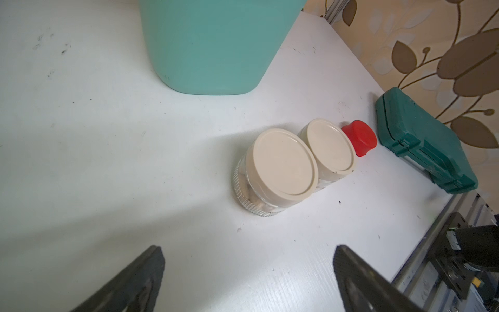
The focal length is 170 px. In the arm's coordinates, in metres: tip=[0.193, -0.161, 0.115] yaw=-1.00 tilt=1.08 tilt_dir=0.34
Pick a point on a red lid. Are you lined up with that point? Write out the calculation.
Red lid: at (359, 136)
Where the gripper would land if lowered straight down: (208, 263)
Offset right in the picture ≈ 0.264 m
Offset up in the picture ≈ 0.205 m
Picture right, in the arm's axes = (cos(yaw), sin(yaw)) = (cos(-1.00), sin(-1.00)) = (0.540, -0.841)
Picture up, in the arm's axes = (-sin(yaw), cos(yaw)) = (0.841, 0.540)
Move = offset right × picture right + offset up × picture up = 0.264 × (0.540, -0.841) + 0.205 × (0.841, 0.540) = (0.315, -0.111) m
Target = tip + move = (0.193, -0.161) + (0.315, -0.111) = (0.508, -0.272) m
Distance to move = √(0.315² + (-0.111)²) = 0.334 m
Lined up (within 0.02 m)? 0.334 ≥ 0.02, so no
